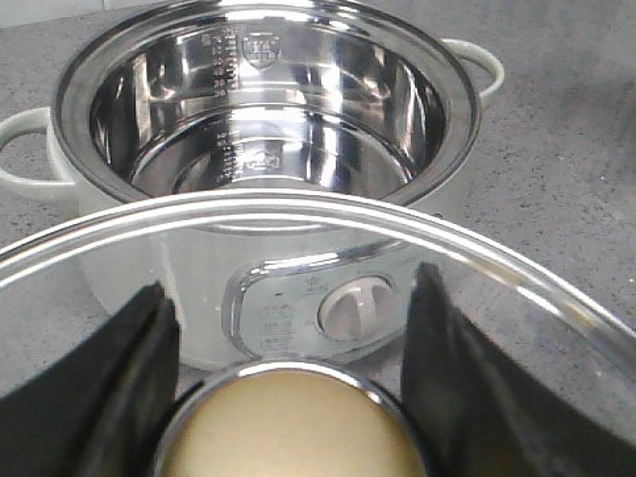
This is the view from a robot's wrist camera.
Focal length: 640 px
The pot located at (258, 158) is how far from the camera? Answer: around 46.4 cm
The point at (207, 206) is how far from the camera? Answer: around 18.6 cm
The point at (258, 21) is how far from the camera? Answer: around 43.8 cm
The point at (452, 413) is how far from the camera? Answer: around 10.0 cm
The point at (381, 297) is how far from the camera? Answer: around 31.2 cm
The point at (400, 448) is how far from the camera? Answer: around 9.6 cm
